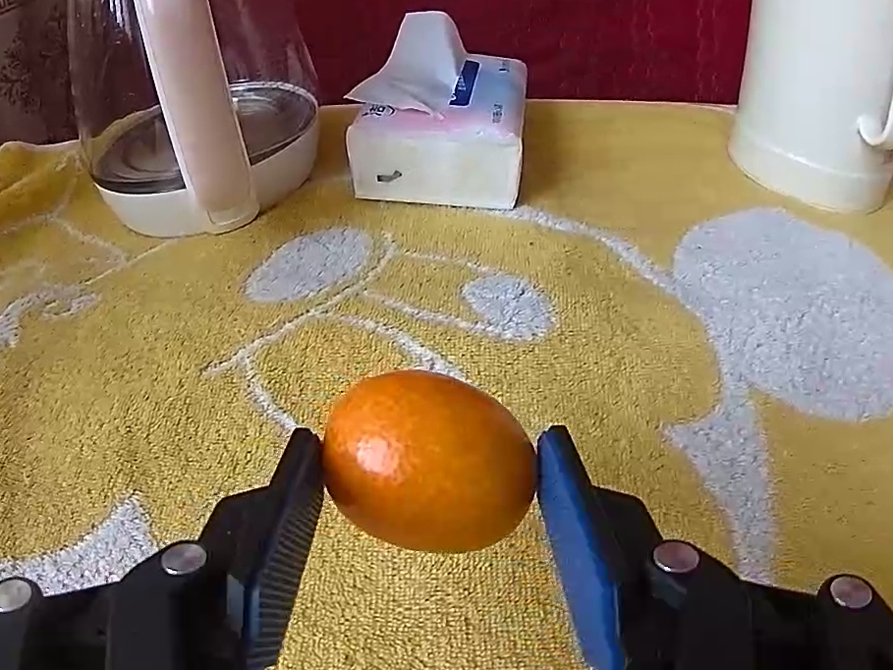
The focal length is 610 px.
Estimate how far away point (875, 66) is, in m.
0.257
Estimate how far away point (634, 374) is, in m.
0.218
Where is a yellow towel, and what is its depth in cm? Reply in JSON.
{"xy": [885, 395], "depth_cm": 19.6}
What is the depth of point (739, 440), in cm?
19.1
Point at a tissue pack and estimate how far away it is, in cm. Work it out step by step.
Location: (460, 155)
Opposite edges: (351, 122), (522, 134)
Apparent span = sqrt((522 - 351)**2 + (134 - 122)**2) = 171 px
Physical span ~ 8.9 cm
Distance from the camera = focal length * physical span / apparent span = 610 * 8.9 / 171 = 31.7 cm
